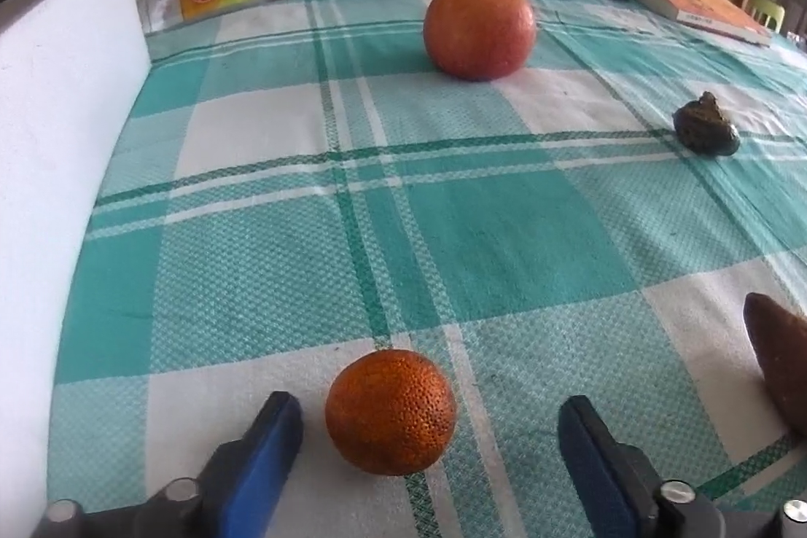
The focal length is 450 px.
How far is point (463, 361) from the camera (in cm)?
13.7
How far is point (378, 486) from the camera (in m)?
0.11
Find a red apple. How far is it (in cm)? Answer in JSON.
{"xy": [479, 25], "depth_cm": 21.7}
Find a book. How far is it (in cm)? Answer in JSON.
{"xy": [681, 2], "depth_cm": 40.5}
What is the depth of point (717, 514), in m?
0.06
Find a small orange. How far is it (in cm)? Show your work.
Location: (390, 410)
Opposite edges: (325, 412), (455, 412)
Span in the image = 455 − 325 = 130 px
Real span ≈ 3.1 cm
Distance from the camera = focal length × real span / span in the image = 450 × 3.1 / 130 = 10.7 cm
